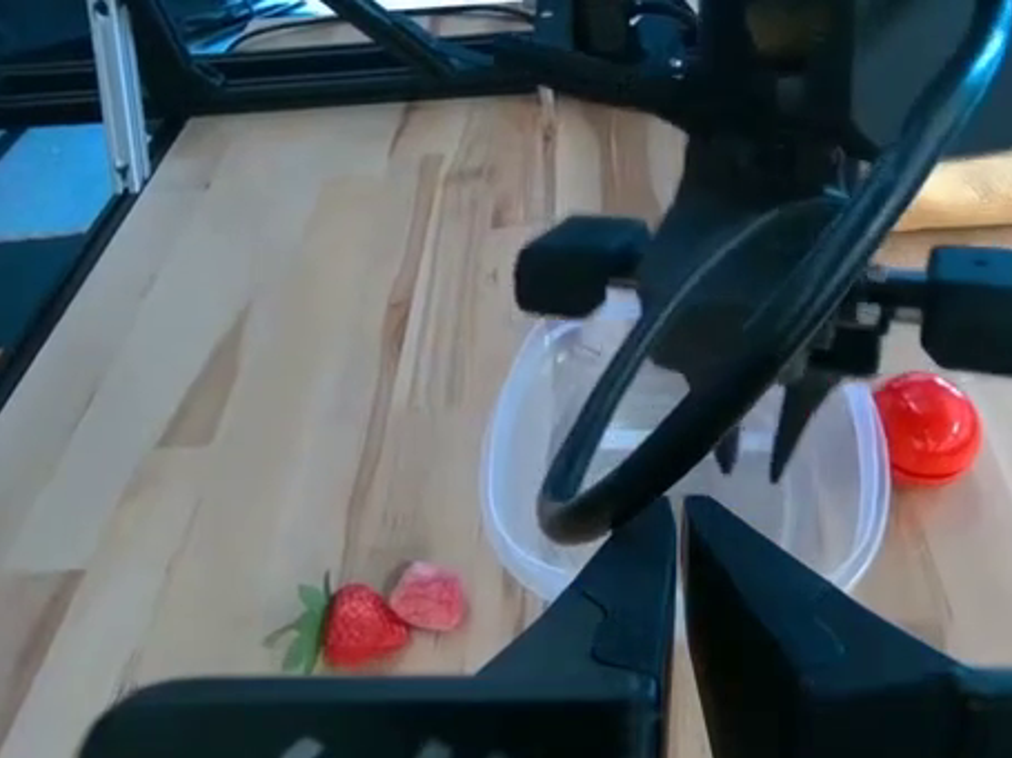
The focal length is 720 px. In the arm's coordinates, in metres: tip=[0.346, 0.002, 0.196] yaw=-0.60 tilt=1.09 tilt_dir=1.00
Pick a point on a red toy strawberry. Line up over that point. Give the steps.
Red toy strawberry: at (350, 632)
Where the gripper would land: below the image
Gap right in the image ≈ -0.130 m
Gap up in the image ≈ 0.068 m
Image right, in the arm's axes = (cos(yaw), sin(yaw)) = (cos(-0.60), sin(-0.60)) = (0.825, -0.565)
Image up, in the arm's axes = (-sin(yaw), cos(yaw)) = (0.565, 0.825)
Move = gap right × image right + gap up × image up = -0.130 × (0.825, -0.565) + 0.068 × (0.565, 0.825) = (-0.069, 0.130) m
Goal = tip + move = (0.346, 0.002) + (-0.069, 0.130) = (0.277, 0.132) m
Distance to move = √((-0.069)² + 0.130²) = 0.147 m
Lined up to begin with (within 0.02 m)? 0.147 ≥ 0.02, so no
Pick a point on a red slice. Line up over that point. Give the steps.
Red slice: at (430, 601)
Where the gripper would land: below the image
Gap right in the image ≈ -0.101 m
Gap up in the image ≈ 0.084 m
Image right, in the arm's axes = (cos(yaw), sin(yaw)) = (cos(-0.60), sin(-0.60)) = (0.825, -0.565)
Image up, in the arm's axes = (-sin(yaw), cos(yaw)) = (0.565, 0.825)
Move = gap right × image right + gap up × image up = -0.101 × (0.825, -0.565) + 0.084 × (0.565, 0.825) = (-0.036, 0.126) m
Goal = tip + move = (0.346, 0.002) + (-0.036, 0.126) = (0.310, 0.128) m
Distance to move = √((-0.036)² + 0.126²) = 0.131 m
Lined up to begin with (within 0.02 m)? 0.131 ≥ 0.02, so no
